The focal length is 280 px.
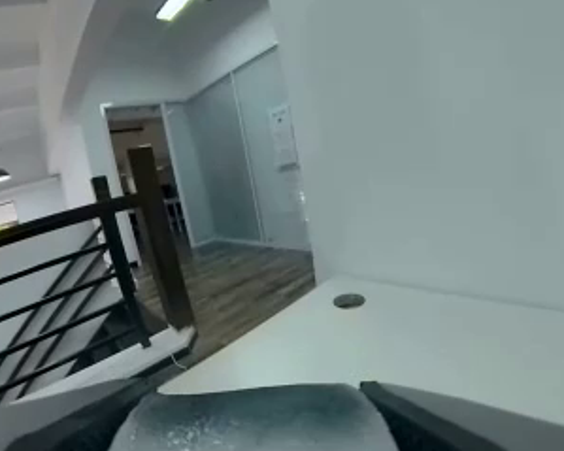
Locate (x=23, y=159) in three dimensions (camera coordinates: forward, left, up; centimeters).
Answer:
(610.3, 722.9, 201.3)

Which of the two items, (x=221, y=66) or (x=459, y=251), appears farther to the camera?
(x=221, y=66)

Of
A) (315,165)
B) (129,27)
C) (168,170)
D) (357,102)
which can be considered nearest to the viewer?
(357,102)

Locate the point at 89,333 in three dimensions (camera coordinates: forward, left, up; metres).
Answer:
(1.953, 1.597, -0.890)

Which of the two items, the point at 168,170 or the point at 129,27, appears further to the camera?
the point at 168,170

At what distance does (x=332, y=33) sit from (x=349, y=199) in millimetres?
355

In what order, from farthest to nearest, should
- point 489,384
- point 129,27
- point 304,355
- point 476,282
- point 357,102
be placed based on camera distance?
point 129,27 → point 357,102 → point 476,282 → point 304,355 → point 489,384

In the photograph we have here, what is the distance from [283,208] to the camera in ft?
13.495

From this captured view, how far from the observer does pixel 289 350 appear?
0.423m

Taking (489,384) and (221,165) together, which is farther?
(221,165)

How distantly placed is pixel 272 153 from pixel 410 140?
3559 millimetres

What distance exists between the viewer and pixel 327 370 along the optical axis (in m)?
0.362

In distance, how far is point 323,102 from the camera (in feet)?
1.974

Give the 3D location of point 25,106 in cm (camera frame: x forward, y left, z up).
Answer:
(507.0, 612.3, 303.4)

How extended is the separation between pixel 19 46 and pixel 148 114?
2.801m

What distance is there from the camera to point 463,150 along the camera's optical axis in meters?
0.441

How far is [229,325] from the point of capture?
7.446 ft

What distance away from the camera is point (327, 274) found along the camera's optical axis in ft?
2.350

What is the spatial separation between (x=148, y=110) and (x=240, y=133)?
6.199 feet

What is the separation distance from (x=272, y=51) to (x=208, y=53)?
1297 mm

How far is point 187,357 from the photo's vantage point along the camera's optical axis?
1855 millimetres

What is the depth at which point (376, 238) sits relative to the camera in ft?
1.962

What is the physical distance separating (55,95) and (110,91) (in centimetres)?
102.8
